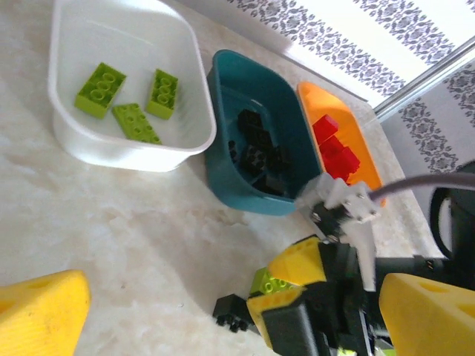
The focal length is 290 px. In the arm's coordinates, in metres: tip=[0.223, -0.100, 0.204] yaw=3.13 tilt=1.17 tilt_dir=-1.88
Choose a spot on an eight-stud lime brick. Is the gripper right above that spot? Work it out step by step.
Eight-stud lime brick: pixel (94, 99)
Going straight down, the gripper lands at: (91, 344)
Gap right in the picture ≈ -0.064 m
Gap up in the picture ≈ 0.220 m
Picture right, in the arm's axes = (cos(yaw), sin(yaw)) = (cos(3.13), sin(3.13)) = (-1.000, 0.012)
Picture up, in the arm's axes = (-sin(yaw), cos(yaw)) = (-0.012, -1.000)
Move = gap right * picture right + gap up * picture up = -0.064 * (-1.000, 0.012) + 0.220 * (-0.012, -1.000) = (0.061, -0.221) m
Goal = tip + move = (0.223, -0.100) + (0.061, -0.221) = (0.284, -0.321) m
Distance to move = sqrt(0.061^2 + (-0.221)^2) = 0.229 m
Lined up (within 0.02 m)? 0.229 >= 0.02, so no
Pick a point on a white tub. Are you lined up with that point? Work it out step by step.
White tub: pixel (137, 36)
Going straight down, the gripper lands at: (91, 344)
Gap right in the picture ≈ -0.046 m, after correcting for the viewing angle (in raw pixels, the point is right of the landing spot)
Gap up in the picture ≈ 0.373 m
Picture right, in the arm's axes = (cos(yaw), sin(yaw)) = (cos(3.13), sin(3.13)) = (-1.000, 0.012)
Picture up, in the arm's axes = (-sin(yaw), cos(yaw)) = (-0.012, -1.000)
Move = gap right * picture right + gap up * picture up = -0.046 * (-1.000, 0.012) + 0.373 * (-0.012, -1.000) = (0.042, -0.374) m
Goal = tip + move = (0.223, -0.100) + (0.042, -0.374) = (0.265, -0.474) m
Distance to move = sqrt(0.042^2 + (-0.374)^2) = 0.376 m
Lined up (within 0.02 m)? 0.376 >= 0.02, so no
